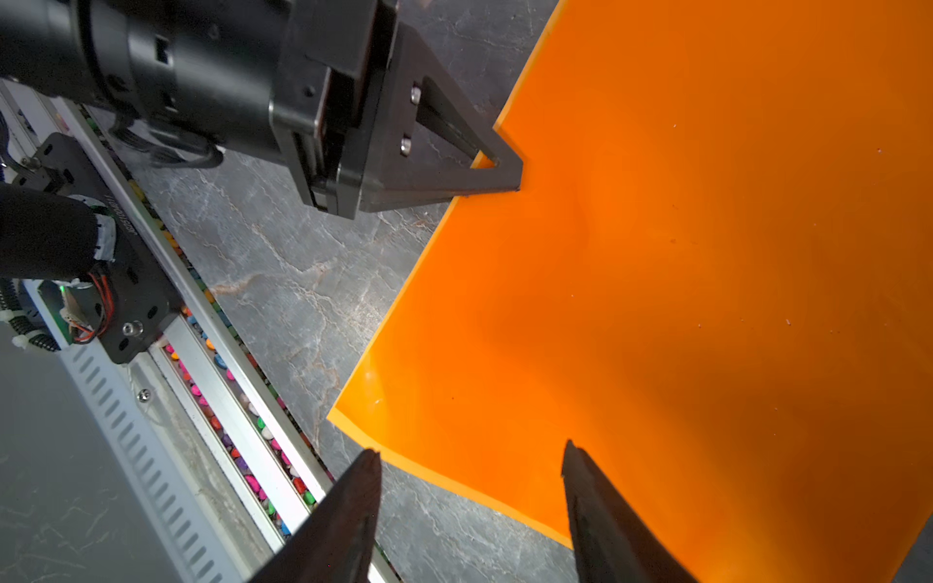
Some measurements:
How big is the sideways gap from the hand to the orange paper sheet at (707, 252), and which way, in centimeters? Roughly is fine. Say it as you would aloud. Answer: right fourteen centimetres
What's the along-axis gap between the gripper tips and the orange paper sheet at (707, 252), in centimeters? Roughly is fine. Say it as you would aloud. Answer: twelve centimetres
